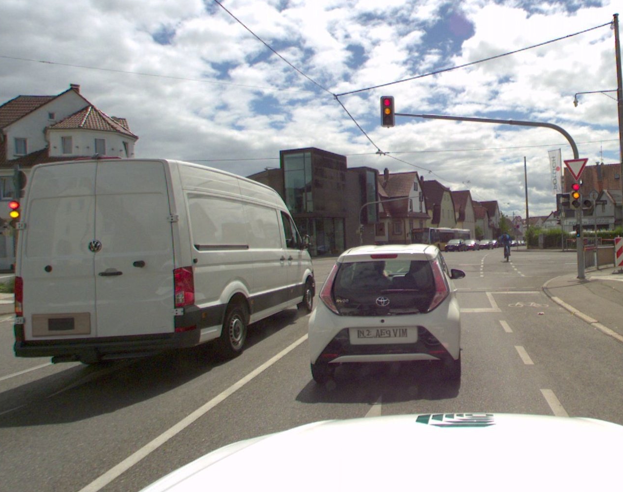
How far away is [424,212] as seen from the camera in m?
67.0

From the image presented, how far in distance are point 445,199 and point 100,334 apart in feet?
243

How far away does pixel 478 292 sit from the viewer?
1219cm

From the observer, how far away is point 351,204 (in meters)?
50.2

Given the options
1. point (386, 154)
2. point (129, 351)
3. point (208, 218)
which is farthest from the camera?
point (386, 154)

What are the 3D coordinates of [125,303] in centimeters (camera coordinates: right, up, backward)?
(-190, -61, -602)

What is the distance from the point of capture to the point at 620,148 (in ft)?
64.6

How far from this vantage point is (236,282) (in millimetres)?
7011

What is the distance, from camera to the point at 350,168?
53.0 metres

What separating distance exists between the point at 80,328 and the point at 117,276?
658 millimetres

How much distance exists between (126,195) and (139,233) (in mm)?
449

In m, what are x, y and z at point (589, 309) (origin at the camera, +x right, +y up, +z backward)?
(5.44, -1.27, -8.31)

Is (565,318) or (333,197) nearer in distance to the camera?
(565,318)

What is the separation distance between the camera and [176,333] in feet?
19.2

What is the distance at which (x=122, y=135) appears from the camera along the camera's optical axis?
1679 inches

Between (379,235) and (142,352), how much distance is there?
56926 millimetres

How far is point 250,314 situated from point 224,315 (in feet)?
2.61

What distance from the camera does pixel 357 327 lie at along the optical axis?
197 inches

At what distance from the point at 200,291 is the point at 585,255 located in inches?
643

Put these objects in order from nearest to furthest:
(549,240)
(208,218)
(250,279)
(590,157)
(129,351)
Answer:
(129,351)
(208,218)
(250,279)
(590,157)
(549,240)

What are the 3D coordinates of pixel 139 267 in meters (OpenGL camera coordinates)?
(-1.76, -0.23, -5.98)

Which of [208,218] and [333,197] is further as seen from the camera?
[333,197]
